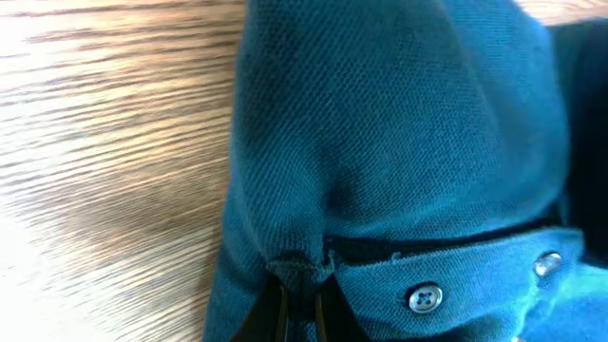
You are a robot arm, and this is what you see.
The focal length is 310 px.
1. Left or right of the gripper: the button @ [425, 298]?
Right
